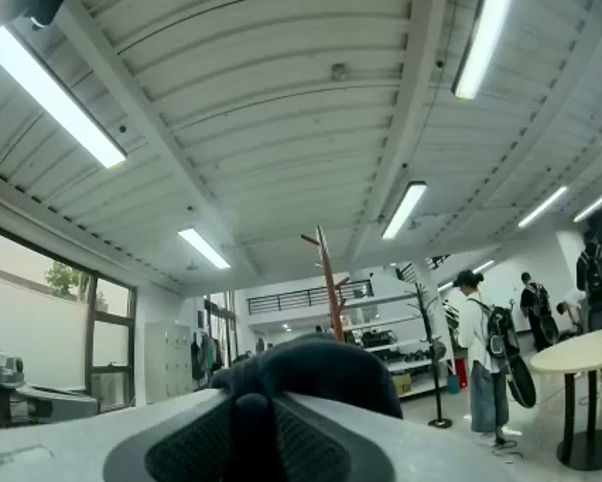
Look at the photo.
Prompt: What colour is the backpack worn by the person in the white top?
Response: Mostly black.

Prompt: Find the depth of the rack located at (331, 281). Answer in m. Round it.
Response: Roughly 0.9 m.

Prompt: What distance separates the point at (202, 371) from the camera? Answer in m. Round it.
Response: Roughly 3.8 m.

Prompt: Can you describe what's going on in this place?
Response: This is a bright indoor space with a white ribbed ceiling and long tube lights, seen from low down over a pale surface. Several people stand on the right, some wearing backpacks, near a round table. Lockers, hanging clothes, shelves and a railing are visible further back.

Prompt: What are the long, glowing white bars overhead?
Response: They are ceiling lights.

